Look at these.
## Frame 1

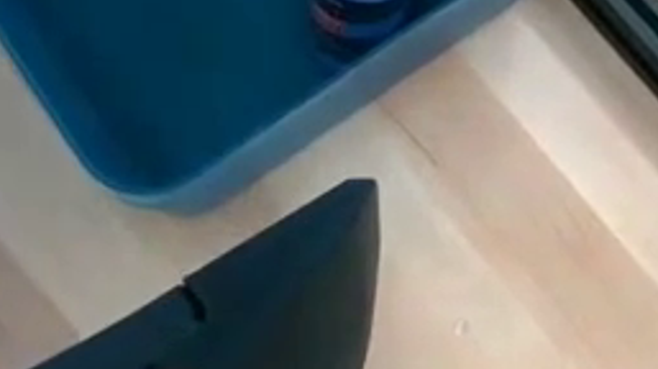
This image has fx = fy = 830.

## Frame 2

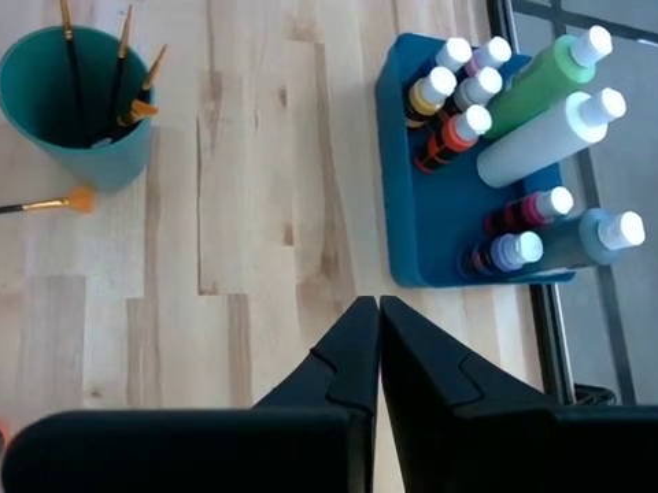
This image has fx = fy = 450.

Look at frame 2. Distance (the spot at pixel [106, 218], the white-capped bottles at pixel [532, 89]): 41.4cm.
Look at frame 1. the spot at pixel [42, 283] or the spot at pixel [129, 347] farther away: The spot at pixel [42, 283].
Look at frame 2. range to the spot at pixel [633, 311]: 167.5cm.
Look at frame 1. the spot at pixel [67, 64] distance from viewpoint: 31.2cm.
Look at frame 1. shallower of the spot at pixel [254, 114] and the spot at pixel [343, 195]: The spot at pixel [343, 195].
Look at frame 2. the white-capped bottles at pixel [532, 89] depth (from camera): 43.1cm.
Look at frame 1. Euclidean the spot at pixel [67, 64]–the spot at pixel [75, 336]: 9.3cm.
